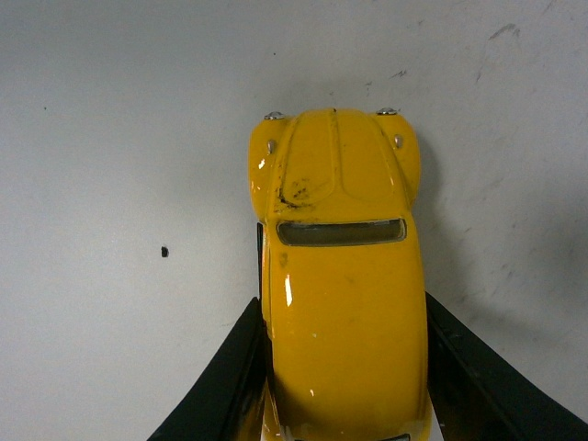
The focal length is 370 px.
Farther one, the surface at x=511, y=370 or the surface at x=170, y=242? the surface at x=170, y=242
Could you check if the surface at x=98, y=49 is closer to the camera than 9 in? yes
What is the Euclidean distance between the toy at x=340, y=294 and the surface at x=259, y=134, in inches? 1.8 in
